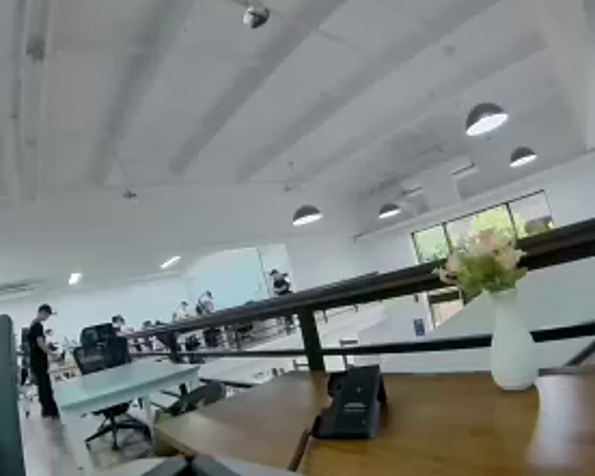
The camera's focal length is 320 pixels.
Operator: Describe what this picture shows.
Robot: A tilted view of a bright, white-walled workspace with a wooden table holding a vase of flowers and a black device in front of a dark railing, and people standing in the background.
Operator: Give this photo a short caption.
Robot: Flower vase on a table in a bright workspace
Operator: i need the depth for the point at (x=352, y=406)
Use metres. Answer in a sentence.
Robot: Looking through the camera, the point at (x=352, y=406) is about 0.66 m away.
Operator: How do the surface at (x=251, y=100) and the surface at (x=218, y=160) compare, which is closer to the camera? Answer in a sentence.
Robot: The nearer to the camera, of the surface at (x=251, y=100) and the surface at (x=218, y=160), is the surface at (x=251, y=100).
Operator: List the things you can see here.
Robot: A white vase of flowers, a black device, a wooden table, a dark railing, a pale table, office chairs, hanging lamps, windows and several people.
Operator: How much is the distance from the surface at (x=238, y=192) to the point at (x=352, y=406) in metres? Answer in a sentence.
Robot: The surface at (x=238, y=192) and the point at (x=352, y=406) sit about 5.97 m from each other.
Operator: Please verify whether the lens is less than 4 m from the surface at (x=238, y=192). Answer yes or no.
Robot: no
